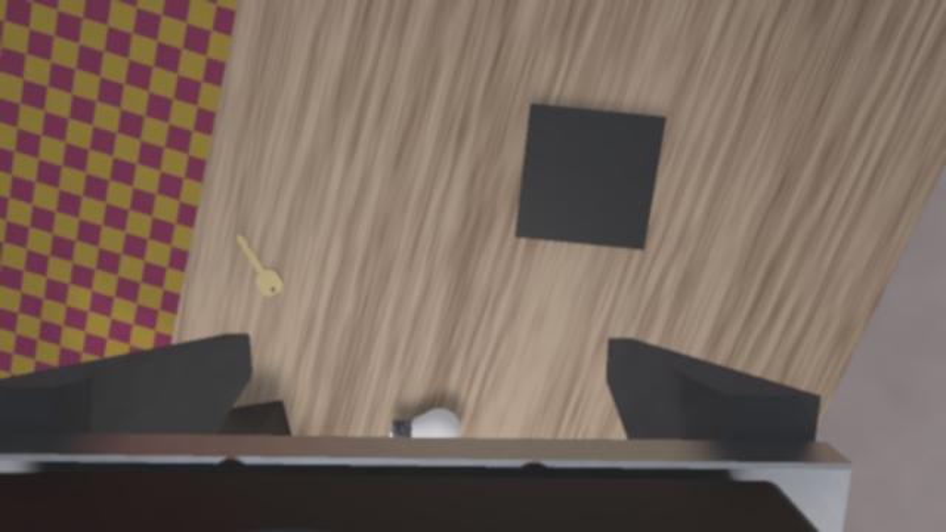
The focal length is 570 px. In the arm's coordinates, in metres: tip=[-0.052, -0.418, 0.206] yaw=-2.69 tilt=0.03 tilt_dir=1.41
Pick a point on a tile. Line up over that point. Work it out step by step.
Tile: pixel (589, 176)
Going straight down, the gripper lands at: (468, 205)
Error right in the picture ≈ 0.086 m
Error up in the picture ≈ 0.023 m
Picture right, in the arm's axes = (cos(yaw), sin(yaw)) = (cos(-2.69), sin(-2.69)) = (-0.900, -0.436)
Picture up, in the arm's axes = (-sin(yaw), cos(yaw)) = (0.436, -0.900)
Move = error right · picture right + error up · picture up = 0.086 · (-0.900, -0.436) + 0.023 · (0.436, -0.900) = (-0.067, -0.058) m
Goal = tip + move = (-0.052, -0.418) + (-0.067, -0.058) = (-0.119, -0.476) m
Length of the move = √((-0.067)² + (-0.058)²) = 0.089 m
Lined up already (within 0.02 m)? 0.089 ≥ 0.02, so no
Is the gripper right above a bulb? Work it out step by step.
Bulb: pixel (427, 426)
Going straight down, the gripper lands at: (468, 205)
Error right in the picture ≈ -0.028 m
Error up in the picture ≈ -0.164 m
Picture right, in the arm's axes = (cos(yaw), sin(yaw)) = (cos(-2.69), sin(-2.69)) = (-0.900, -0.436)
Picture up, in the arm's axes = (-sin(yaw), cos(yaw)) = (0.436, -0.900)
Move = error right · picture right + error up · picture up = -0.028 · (-0.900, -0.436) + (-0.164) · (0.436, -0.900) = (-0.046, 0.160) m
Goal = tip + move = (-0.052, -0.418) + (-0.046, 0.160) = (-0.098, -0.258) m
Length of the move = √((-0.046)² + 0.160²) = 0.166 m
Lined up (within 0.02 m)? 0.166 ≥ 0.02, so no
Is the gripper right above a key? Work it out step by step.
Key: pixel (263, 275)
Going straight down, the gripper lands at: (468, 205)
Error right in the picture ≈ -0.155 m
Error up in the picture ≈ -0.055 m
Picture right, in the arm's axes = (cos(yaw), sin(yaw)) = (cos(-2.69), sin(-2.69)) = (-0.900, -0.436)
Picture up, in the arm's axes = (-sin(yaw), cos(yaw)) = (0.436, -0.900)
Move = error right · picture right + error up · picture up = -0.155 · (-0.900, -0.436) + (-0.055) · (0.436, -0.900) = (0.116, 0.117) m
Goal = tip + move = (-0.052, -0.418) + (0.116, 0.117) = (0.064, -0.301) m
Length of the move = √(0.116² + 0.117²) = 0.165 m
Lined up (within 0.02 m)? 0.165 ≥ 0.02, so no
